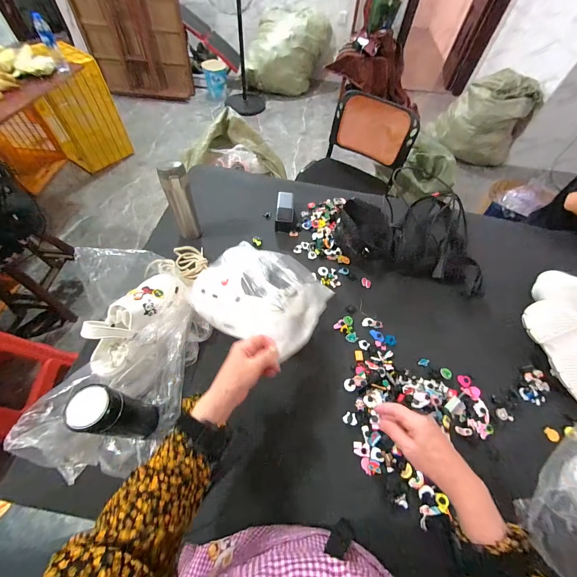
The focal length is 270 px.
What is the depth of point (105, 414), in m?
0.42
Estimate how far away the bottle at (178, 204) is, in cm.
70.4
